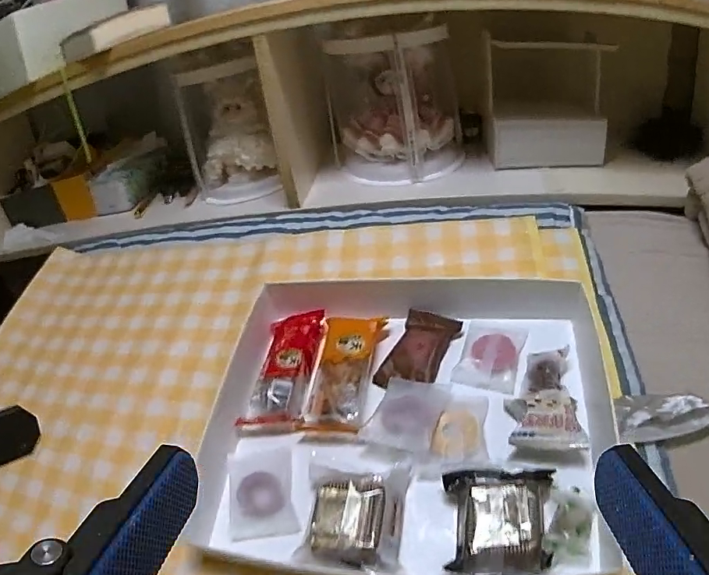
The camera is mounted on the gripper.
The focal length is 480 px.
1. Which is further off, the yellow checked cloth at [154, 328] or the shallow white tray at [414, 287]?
The yellow checked cloth.
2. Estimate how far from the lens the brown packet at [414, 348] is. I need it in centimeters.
~42.2 cm.
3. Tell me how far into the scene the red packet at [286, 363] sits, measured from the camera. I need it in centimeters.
~41.7 cm.
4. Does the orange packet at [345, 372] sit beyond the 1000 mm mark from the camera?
No.
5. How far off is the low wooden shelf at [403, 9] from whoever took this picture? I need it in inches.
~18.3 in.
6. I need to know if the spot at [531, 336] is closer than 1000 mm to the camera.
Yes.
